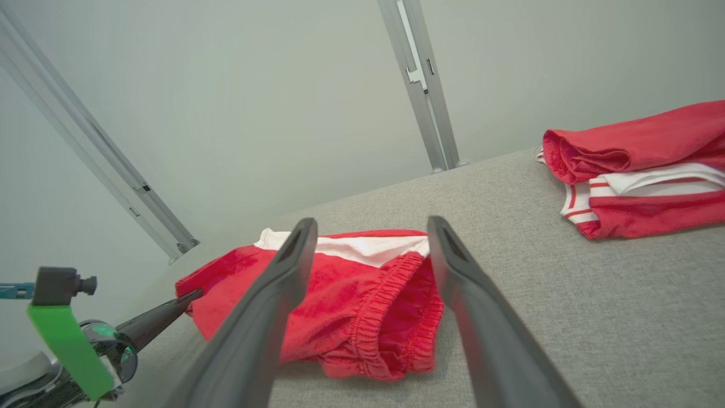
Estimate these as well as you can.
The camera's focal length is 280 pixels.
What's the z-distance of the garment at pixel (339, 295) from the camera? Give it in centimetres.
Around 21.7cm.
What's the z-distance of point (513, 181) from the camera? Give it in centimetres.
Around 34.2cm.
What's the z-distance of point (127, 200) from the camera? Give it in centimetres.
Around 89.6cm.
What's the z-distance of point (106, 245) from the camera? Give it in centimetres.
Around 80.9cm.
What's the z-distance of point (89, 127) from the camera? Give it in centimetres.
Around 85.3cm.
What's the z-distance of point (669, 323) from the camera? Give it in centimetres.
Around 16.1cm.
